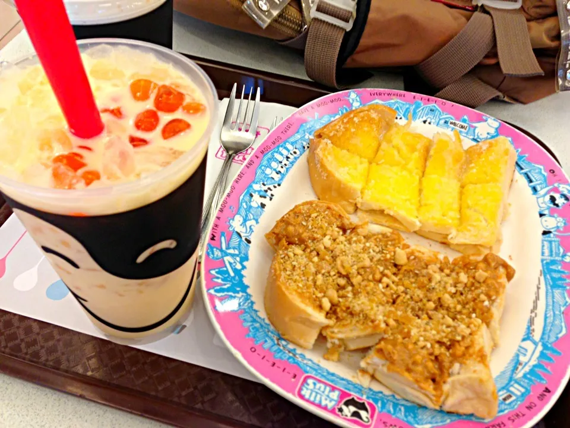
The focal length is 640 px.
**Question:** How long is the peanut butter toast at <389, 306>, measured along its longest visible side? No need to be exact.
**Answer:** Around 13 centimeters

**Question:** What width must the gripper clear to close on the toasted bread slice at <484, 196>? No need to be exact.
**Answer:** Around 3 centimeters

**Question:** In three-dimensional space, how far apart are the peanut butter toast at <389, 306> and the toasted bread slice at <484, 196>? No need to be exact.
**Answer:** Around 11 centimeters

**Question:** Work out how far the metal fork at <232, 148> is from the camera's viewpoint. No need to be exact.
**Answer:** Around 41 centimeters

